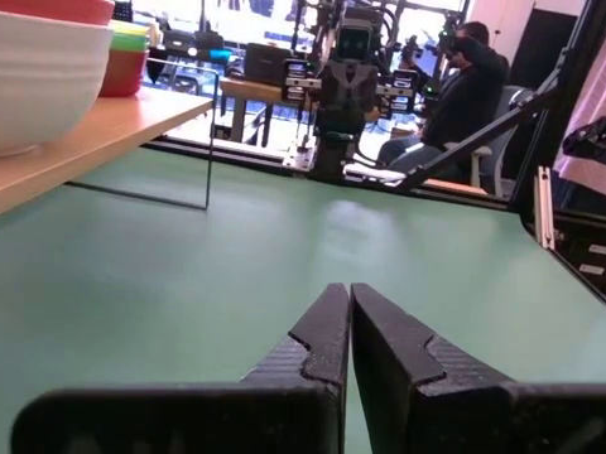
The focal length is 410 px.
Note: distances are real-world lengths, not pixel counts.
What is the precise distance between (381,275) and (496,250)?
0.238 m

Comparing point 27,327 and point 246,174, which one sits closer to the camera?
point 27,327

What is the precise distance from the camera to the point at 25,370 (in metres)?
0.280

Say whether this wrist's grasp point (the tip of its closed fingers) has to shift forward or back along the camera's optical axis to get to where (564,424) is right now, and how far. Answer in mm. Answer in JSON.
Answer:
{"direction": "back", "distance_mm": 74}

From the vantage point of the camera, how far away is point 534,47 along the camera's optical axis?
3803 mm

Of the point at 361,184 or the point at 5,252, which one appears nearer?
the point at 5,252

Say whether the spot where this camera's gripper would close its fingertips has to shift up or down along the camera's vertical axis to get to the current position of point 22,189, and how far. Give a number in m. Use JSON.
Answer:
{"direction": "up", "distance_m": 0.039}

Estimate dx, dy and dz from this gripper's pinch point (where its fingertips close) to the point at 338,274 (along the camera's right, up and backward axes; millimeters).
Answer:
(29, -34, -357)

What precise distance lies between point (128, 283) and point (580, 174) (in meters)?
3.603

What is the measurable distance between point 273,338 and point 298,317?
41 mm

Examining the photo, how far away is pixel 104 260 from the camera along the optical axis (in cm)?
42.0

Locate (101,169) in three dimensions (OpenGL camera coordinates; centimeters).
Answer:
(-32.1, 9.2, -65.6)

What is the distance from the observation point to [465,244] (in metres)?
0.608

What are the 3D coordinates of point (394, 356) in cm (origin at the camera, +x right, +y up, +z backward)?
(1.5, -2.1, -6.6)

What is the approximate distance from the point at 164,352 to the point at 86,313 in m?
0.082

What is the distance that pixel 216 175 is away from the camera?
708 millimetres

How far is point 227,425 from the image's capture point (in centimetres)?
3.6

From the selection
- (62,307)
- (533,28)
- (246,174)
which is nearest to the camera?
(62,307)

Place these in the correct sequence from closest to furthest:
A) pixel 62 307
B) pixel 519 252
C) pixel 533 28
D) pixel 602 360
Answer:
pixel 62 307 < pixel 602 360 < pixel 519 252 < pixel 533 28

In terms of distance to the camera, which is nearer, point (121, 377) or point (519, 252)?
point (121, 377)

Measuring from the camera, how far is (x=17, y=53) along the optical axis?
0.179 m

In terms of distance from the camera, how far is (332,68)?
1.818ft

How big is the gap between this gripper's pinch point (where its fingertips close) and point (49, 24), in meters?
0.182

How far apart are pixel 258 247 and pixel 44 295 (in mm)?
222

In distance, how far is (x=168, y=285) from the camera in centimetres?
39.5

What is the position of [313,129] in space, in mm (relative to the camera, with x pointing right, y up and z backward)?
(19, 173, -726)

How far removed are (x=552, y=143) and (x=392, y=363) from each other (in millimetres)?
787
